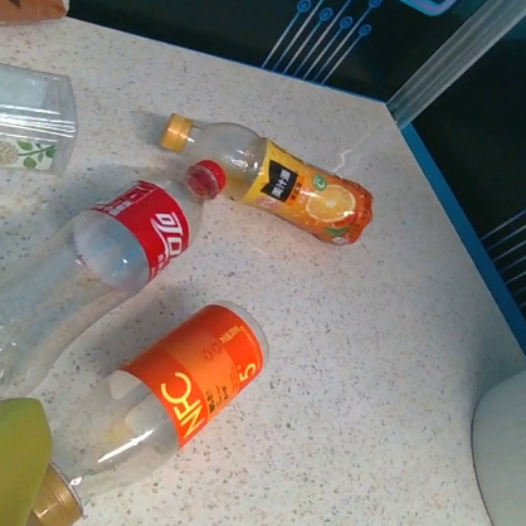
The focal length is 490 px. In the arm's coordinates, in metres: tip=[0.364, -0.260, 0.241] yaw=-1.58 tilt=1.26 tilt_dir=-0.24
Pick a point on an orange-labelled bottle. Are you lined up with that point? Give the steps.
Orange-labelled bottle: at (189, 380)
Where the gripper would land if lowered straight down: below the picture
Gap right in the picture ≈ 0.046 m
Gap up in the picture ≈ 0.085 m
Picture right, in the arm's axes = (cos(yaw), sin(yaw)) = (cos(-1.58), sin(-1.58)) = (-0.009, -1.000)
Picture up, in the arm's axes = (-sin(yaw), cos(yaw)) = (1.000, -0.009)
Move = gap right × picture right + gap up × picture up = 0.046 × (-0.009, -1.000) + 0.085 × (1.000, -0.009) = (0.085, -0.047) m
New position = tip + move = (0.364, -0.260) + (0.085, -0.047) = (0.449, -0.307) m
Distance to move = √(0.085² + (-0.047)²) = 0.097 m
Lined up (within 0.02 m)? 0.097 ≥ 0.02, so no
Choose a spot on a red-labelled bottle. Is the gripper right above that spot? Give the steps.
Red-labelled bottle: at (131, 248)
Where the gripper would land if lowered straight down: below the picture
Gap right in the picture ≈ -0.003 m
Gap up in the picture ≈ 0.157 m
Picture right, in the arm's axes = (cos(yaw), sin(yaw)) = (cos(-1.58), sin(-1.58)) = (-0.009, -1.000)
Picture up, in the arm's axes = (-sin(yaw), cos(yaw)) = (1.000, -0.009)
Move = gap right × picture right + gap up × picture up = -0.003 × (-0.009, -1.000) + 0.157 × (1.000, -0.009) = (0.157, 0.002) m
New position = tip + move = (0.364, -0.260) + (0.157, 0.002) = (0.521, -0.258) m
Distance to move = √(0.157² + 0.002²) = 0.157 m
Lined up (within 0.02 m)? 0.157 ≥ 0.02, so no
